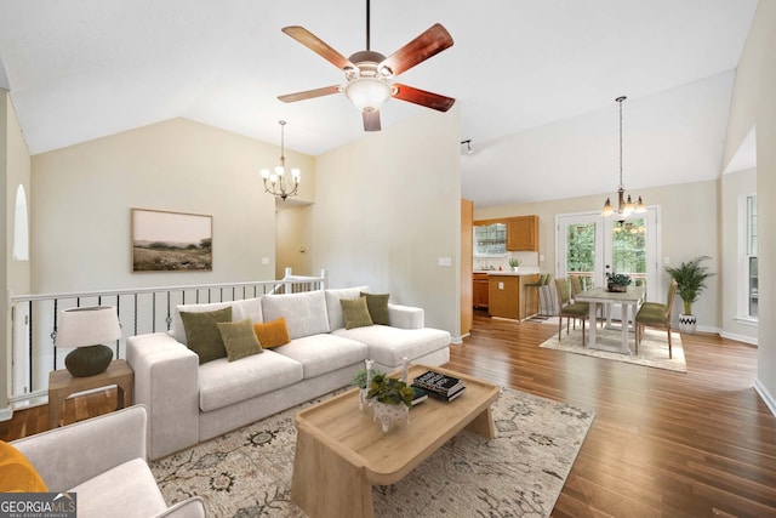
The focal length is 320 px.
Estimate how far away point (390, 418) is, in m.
1.603
